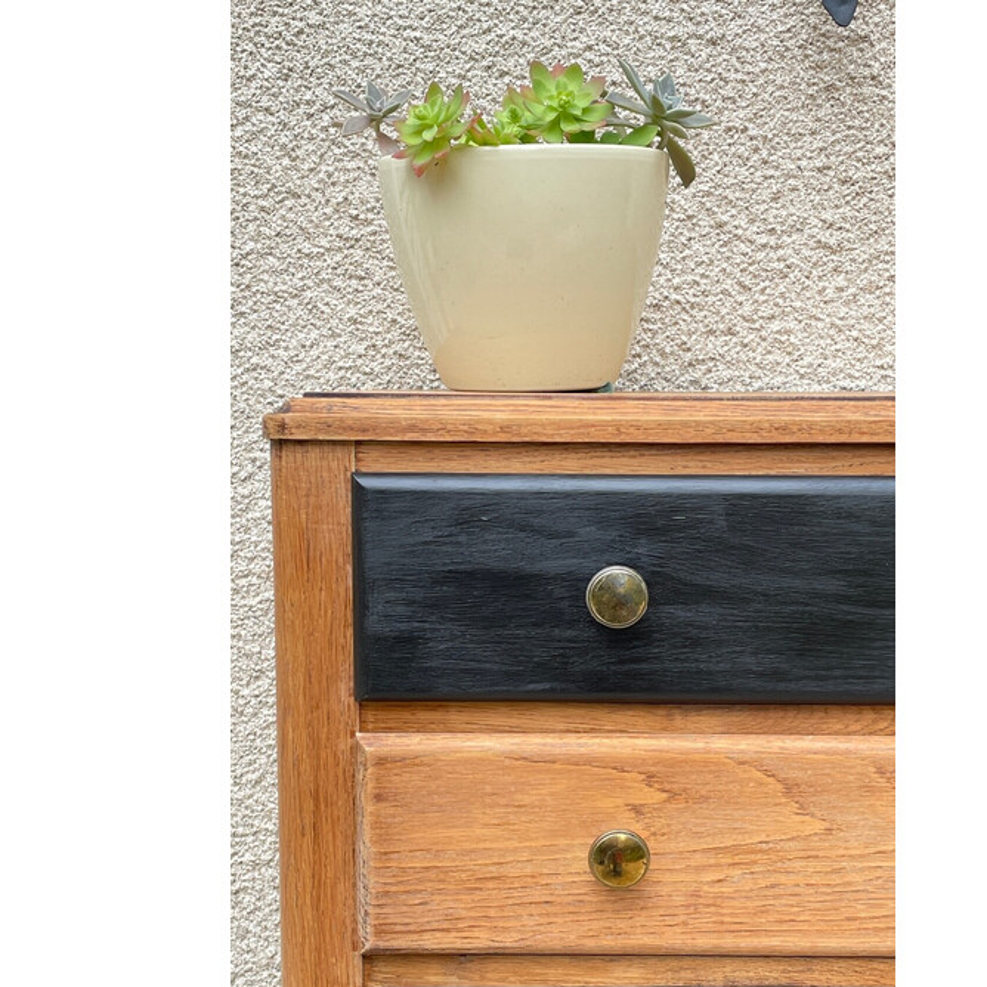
Q1. How wide does the hand have to open to take the green succulent rosette at <563, 104>? Tell me briefly.
A1. Somewhere near 5.2 centimeters.

Q2. Determine whether the glossy planter is narrower than 10 centimeters. Return a boolean.
A2. false

Q3. Between the green succulent rosette at <563, 104> and the glossy planter at <526, 259>, how far is it? Tell me briefly.
A3. It comes to 9.4 centimeters.

